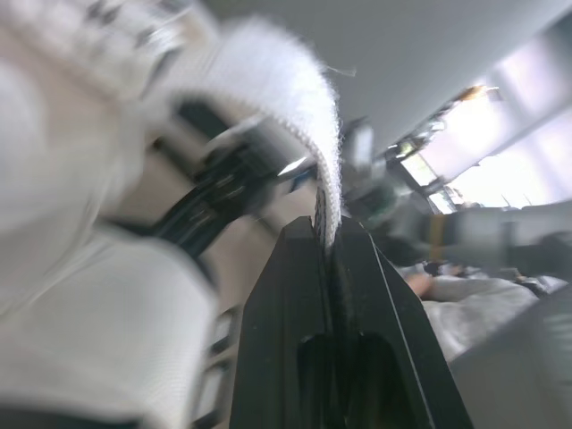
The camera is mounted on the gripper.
In camera coordinates, the point at <517, 275> has a depth of 13 inches.
Between the point at <236, 199> and the point at <63, 41>, the one that lies farther from the camera is the point at <63, 41>.
The scene depth at the point at <348, 224> is 3 inches.
Along the camera's viewing axis, the point at <138, 162> is 11 inches out.
The z-distance from the camera to the point at <21, 333> is 5 inches.
Measured point to point, the point at <63, 41> and the point at <21, 333> are 10 inches apart.
The actual distance between the point at <348, 224> and the point at <517, 275> is close to 13 inches.
The segment joining the point at <138, 162> and the point at <236, 199> has a length of 4 inches.
